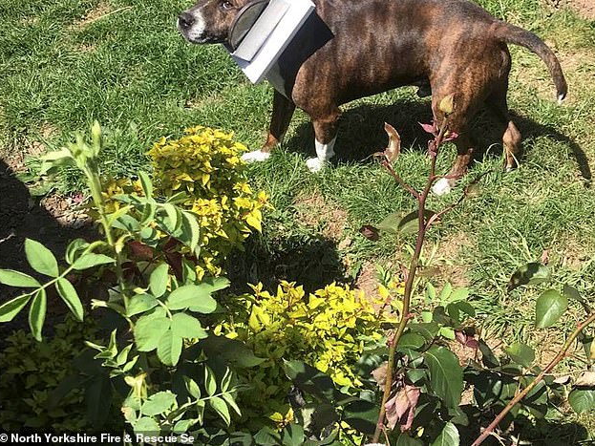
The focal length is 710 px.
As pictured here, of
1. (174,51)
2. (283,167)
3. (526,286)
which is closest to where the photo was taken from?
(526,286)

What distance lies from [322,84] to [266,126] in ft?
2.56

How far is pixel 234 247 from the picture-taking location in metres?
2.89

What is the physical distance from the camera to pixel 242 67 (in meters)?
3.50

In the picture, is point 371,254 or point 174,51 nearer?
point 371,254

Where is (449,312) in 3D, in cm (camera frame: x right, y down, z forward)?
(38, 23, 180)

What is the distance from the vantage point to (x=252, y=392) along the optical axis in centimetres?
197

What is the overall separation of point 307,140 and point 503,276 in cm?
143

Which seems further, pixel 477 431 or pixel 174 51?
pixel 174 51

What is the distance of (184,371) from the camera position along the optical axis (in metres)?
1.53

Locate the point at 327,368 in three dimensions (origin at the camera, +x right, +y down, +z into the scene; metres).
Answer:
(0.09, 0.42, 2.08)

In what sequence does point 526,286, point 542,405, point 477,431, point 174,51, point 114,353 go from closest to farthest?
point 114,353 → point 542,405 → point 477,431 → point 526,286 → point 174,51

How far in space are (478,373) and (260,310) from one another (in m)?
0.69

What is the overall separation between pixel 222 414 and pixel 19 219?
259 centimetres

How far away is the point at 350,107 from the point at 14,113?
2060 millimetres

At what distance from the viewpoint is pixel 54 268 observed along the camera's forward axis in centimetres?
126

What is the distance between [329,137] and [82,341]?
202 cm

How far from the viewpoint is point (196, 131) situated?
2746 millimetres

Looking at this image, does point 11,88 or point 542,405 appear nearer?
point 542,405

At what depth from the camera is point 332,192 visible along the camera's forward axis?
382 cm

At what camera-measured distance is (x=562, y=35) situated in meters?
4.90

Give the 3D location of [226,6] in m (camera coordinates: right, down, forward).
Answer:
(-0.35, -1.07, 3.52)

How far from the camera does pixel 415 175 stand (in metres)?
3.89
